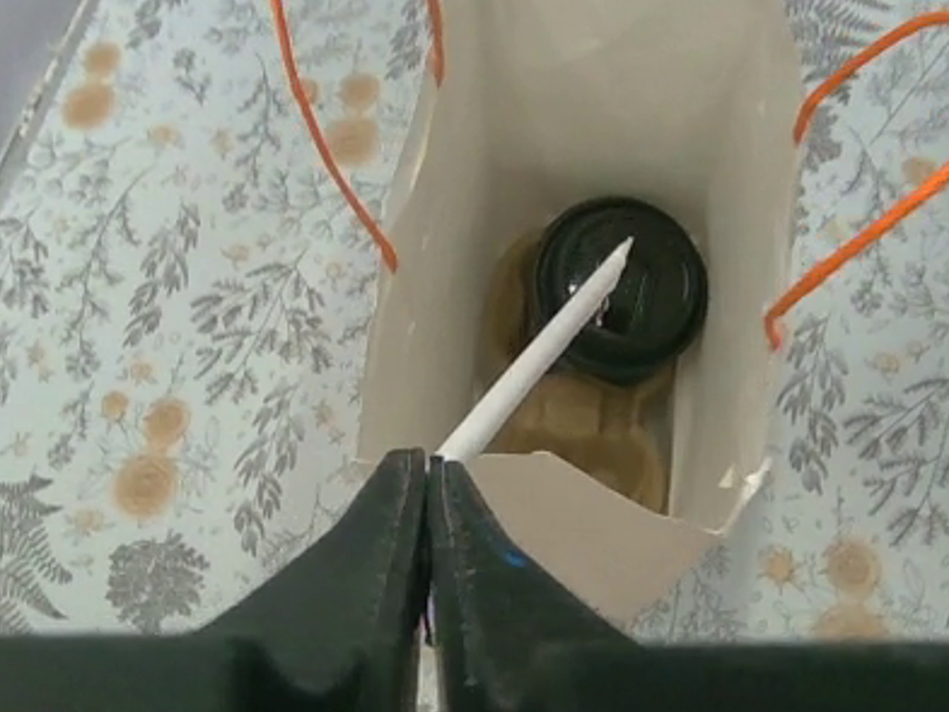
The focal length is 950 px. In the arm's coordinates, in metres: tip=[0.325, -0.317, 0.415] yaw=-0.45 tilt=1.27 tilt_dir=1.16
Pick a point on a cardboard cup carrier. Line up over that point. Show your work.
Cardboard cup carrier: at (595, 71)
Spot straight below the gripper: (528, 673)
Gap right in the image ≈ 0.044 m
Gap up in the image ≈ 0.232 m
Image right, in the arm's axes = (cos(yaw), sin(yaw)) = (cos(-0.45), sin(-0.45)) = (0.900, -0.435)
Image up, in the arm's axes = (-sin(yaw), cos(yaw)) = (0.435, 0.900)
Move = gap right * image right + gap up * image up = 0.044 * (0.900, -0.435) + 0.232 * (0.435, 0.900) = (0.141, 0.190) m
New position = tip + move = (0.325, -0.317) + (0.141, 0.190) = (0.466, -0.127) m
Distance to move = sqrt(0.141^2 + 0.190^2) = 0.237 m
Lined up already (within 0.02 m)? 0.237 >= 0.02, so no
